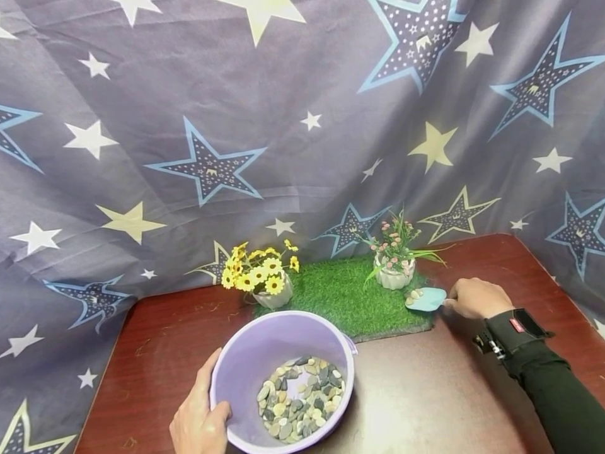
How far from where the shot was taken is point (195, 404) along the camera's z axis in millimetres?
417

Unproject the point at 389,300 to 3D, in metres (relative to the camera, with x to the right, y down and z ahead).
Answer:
(0.195, 0.183, 0.673)

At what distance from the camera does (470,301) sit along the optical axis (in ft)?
1.57

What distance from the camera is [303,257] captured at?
757mm

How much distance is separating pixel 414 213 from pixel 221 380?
50.5 centimetres

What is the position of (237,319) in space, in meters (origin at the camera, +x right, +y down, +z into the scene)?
(-0.149, 0.236, 0.728)

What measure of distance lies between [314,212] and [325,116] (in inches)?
7.88

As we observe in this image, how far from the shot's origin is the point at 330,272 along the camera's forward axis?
29.42 inches

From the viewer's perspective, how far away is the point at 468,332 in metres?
0.58

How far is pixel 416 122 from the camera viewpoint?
1.697 feet

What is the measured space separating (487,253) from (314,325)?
0.50 metres

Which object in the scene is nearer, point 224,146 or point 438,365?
point 224,146

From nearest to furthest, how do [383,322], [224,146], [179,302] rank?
1. [224,146]
2. [383,322]
3. [179,302]

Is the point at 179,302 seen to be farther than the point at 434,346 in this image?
Yes

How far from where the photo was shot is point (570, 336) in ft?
1.76

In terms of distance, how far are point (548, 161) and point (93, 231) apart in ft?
2.93

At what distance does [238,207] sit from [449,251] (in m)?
0.53

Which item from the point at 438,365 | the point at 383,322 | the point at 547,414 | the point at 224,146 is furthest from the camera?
the point at 383,322

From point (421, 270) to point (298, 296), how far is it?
0.992 ft

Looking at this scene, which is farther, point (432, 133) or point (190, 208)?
point (190, 208)

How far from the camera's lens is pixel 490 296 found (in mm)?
468

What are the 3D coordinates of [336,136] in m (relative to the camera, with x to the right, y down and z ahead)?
(0.055, -0.161, 0.490)

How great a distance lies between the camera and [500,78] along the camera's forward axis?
1.390 ft
